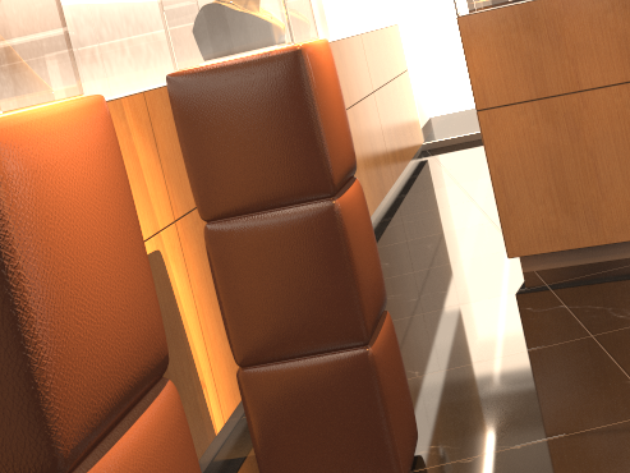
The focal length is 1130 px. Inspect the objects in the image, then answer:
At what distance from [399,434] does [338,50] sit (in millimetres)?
5188

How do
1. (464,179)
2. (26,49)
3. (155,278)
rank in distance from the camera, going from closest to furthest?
(26,49), (155,278), (464,179)

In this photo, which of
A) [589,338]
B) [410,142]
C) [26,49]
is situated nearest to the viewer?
[26,49]

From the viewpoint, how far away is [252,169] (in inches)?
140

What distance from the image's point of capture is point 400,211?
909cm

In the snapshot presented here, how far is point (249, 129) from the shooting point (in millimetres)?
3536

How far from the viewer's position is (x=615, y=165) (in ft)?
19.2

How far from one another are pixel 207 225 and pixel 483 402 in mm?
1424

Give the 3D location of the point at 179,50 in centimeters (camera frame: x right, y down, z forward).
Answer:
(-42, -58, 356)

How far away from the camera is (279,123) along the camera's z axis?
351cm

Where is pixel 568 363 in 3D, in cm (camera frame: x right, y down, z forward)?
(103, 52, 460)

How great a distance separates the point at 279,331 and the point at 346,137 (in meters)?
0.68

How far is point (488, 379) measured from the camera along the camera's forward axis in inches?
183

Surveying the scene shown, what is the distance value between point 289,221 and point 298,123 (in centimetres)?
31

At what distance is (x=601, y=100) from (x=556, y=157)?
0.39m

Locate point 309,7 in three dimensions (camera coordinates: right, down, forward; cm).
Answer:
(-2, -78, 381)

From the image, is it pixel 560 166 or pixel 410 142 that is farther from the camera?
pixel 410 142

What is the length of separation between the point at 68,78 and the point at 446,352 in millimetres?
3554

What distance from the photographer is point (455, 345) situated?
5.21 metres

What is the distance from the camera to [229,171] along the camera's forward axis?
11.7 ft

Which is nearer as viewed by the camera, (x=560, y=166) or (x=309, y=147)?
(x=309, y=147)

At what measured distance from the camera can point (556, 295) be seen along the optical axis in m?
5.62

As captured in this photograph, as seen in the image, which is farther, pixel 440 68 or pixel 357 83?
pixel 440 68
